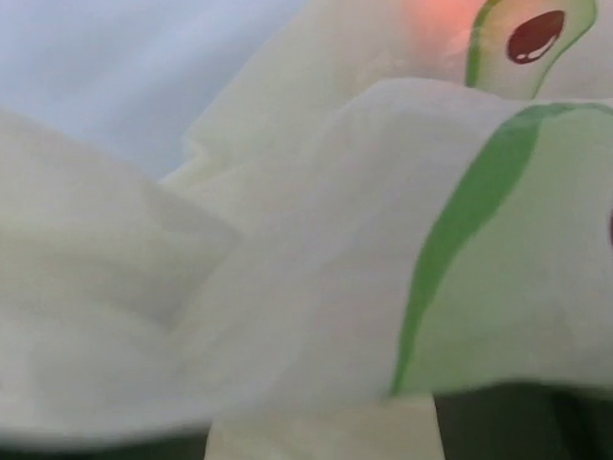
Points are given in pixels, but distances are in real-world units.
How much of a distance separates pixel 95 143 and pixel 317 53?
0.12 m

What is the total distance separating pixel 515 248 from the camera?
0.08 metres

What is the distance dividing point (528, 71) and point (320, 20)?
0.347 feet

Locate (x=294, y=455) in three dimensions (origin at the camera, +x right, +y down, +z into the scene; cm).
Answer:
(-0.5, 8.6, 18.7)

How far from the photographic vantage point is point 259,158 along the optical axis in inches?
9.03

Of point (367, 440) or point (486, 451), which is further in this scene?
point (367, 440)

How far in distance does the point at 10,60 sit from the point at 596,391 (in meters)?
0.30

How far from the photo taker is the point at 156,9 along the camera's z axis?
260mm

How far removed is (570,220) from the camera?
0.259 ft

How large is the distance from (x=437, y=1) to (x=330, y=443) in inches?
8.28

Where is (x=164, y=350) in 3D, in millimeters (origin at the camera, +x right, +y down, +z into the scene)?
(-29, 24, 100)

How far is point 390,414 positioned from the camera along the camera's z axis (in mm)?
185

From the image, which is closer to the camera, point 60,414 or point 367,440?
point 60,414

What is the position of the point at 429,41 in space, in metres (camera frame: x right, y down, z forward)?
(0.061, -0.094, 0.243)

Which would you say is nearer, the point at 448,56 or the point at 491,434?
the point at 491,434

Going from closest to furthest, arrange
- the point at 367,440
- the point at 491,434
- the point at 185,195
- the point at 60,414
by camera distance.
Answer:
the point at 60,414 → the point at 491,434 → the point at 367,440 → the point at 185,195

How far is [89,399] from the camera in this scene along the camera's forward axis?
0.234ft

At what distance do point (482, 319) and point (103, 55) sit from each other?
0.25 metres

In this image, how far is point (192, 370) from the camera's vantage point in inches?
4.71

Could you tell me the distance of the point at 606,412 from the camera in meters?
0.05

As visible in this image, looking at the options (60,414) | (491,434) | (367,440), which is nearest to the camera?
(60,414)

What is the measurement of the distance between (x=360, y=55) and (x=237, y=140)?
74 mm

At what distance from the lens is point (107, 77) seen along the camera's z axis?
257mm
